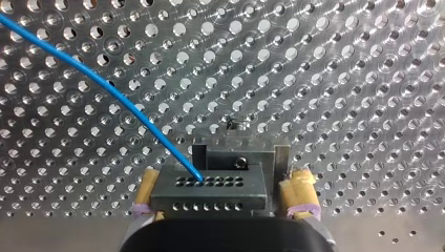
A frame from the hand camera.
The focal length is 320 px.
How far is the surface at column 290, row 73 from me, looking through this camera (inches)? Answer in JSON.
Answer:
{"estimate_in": 9.5}
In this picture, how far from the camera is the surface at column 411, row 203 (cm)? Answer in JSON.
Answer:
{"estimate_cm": 29.7}
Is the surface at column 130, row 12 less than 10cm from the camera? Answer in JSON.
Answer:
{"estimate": false}
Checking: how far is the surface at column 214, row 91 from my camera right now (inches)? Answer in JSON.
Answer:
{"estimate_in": 9.9}
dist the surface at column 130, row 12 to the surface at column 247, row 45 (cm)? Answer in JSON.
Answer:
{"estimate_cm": 8.7}
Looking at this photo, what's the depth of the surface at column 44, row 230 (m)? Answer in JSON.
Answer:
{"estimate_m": 0.325}
